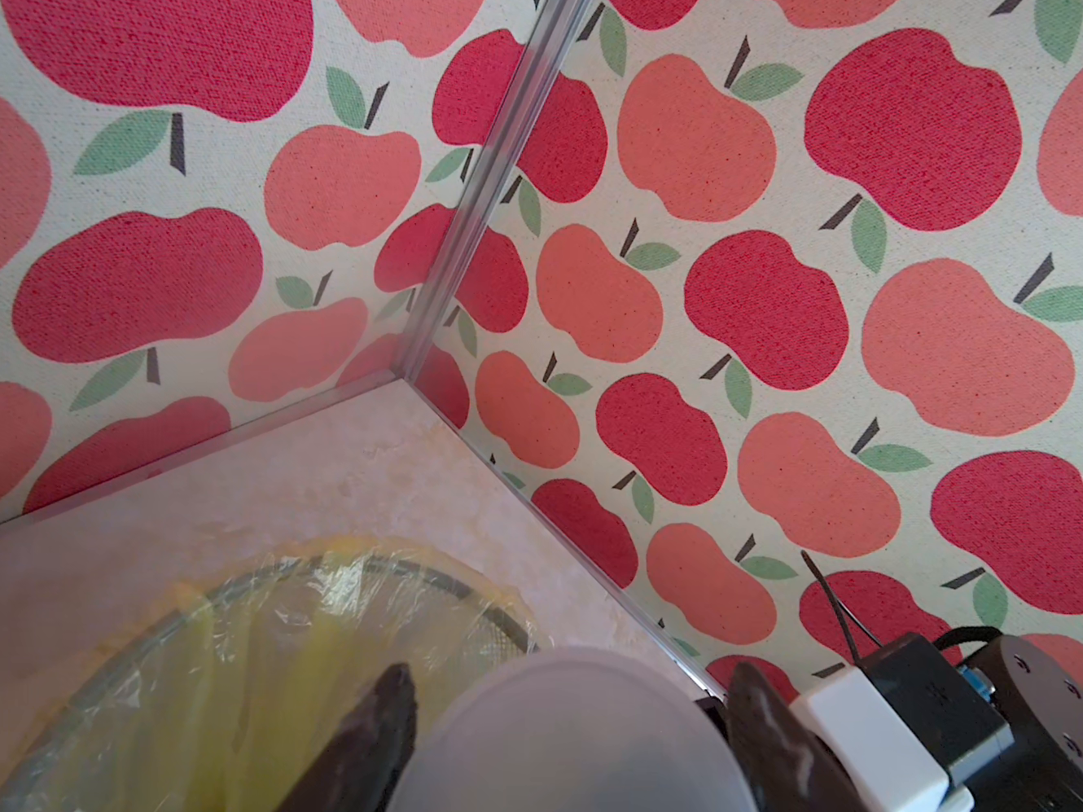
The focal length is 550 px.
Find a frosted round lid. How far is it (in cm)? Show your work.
Location: (573, 771)
Edges: (408, 763), (736, 763)
Apparent size = 736 − 408 = 328 px
Physical size ≈ 4.5 cm
Distance = focal length × physical size ÷ apparent size = 550 × 4.5 ÷ 328 = 7.5 cm
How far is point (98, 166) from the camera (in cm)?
36.7
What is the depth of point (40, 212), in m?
0.355
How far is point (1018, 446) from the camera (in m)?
0.543
